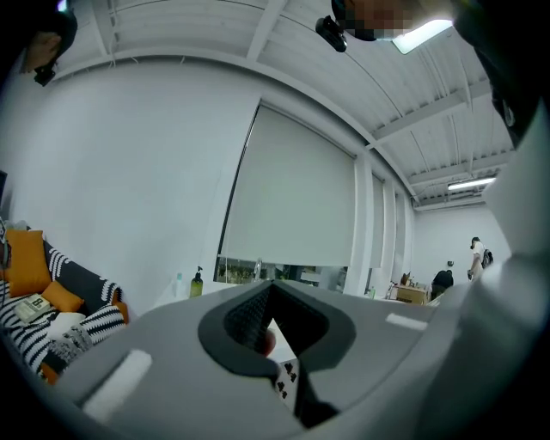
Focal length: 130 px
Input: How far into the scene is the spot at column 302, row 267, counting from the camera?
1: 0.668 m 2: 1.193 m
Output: 2
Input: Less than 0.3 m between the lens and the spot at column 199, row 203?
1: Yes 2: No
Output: 2
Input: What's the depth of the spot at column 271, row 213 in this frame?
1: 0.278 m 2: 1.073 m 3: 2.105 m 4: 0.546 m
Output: 2
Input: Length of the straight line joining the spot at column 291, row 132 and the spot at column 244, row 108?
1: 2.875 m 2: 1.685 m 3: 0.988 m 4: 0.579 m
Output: 4
